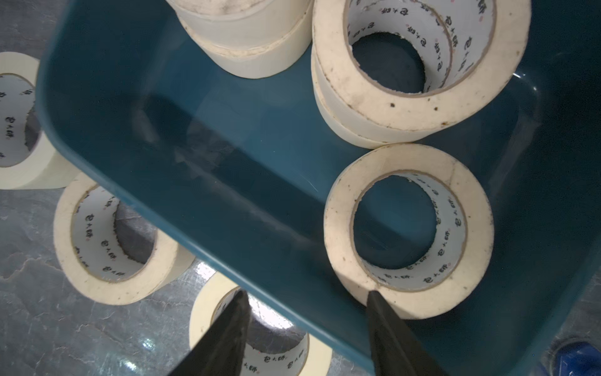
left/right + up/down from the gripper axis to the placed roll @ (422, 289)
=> Aligning the claw with the placed roll @ (422, 289) in the tool frame takes 8.4 cm right and 4.5 cm down.
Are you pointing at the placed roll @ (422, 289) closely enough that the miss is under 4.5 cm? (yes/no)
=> No.
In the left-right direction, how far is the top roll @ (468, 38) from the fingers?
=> In the left-right direction, the top roll @ (468, 38) is displaced from the claw by 9.8 cm right.
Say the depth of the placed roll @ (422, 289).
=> The camera's distance to the placed roll @ (422, 289) comes out to 15.3 cm.
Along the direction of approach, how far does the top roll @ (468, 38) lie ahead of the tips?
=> The top roll @ (468, 38) lies ahead of the gripper tips, along the gripper axis, by 9.0 cm.
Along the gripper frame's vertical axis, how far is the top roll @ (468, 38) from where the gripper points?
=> In the gripper's frame, the top roll @ (468, 38) sits relative to its pointing line, up or down, at 10.4 cm up.
